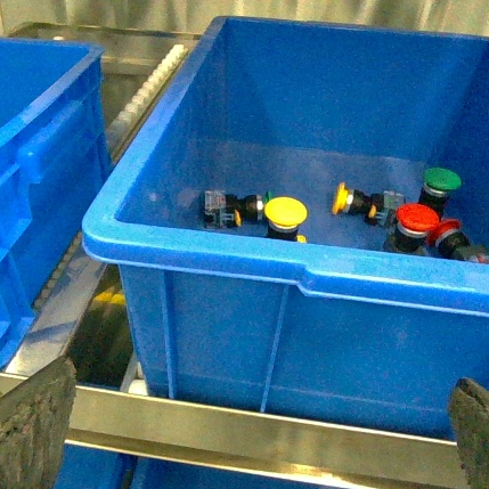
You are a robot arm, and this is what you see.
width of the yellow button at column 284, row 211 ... 3.9 centimetres
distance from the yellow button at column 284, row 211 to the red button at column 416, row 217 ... 13.7 centimetres
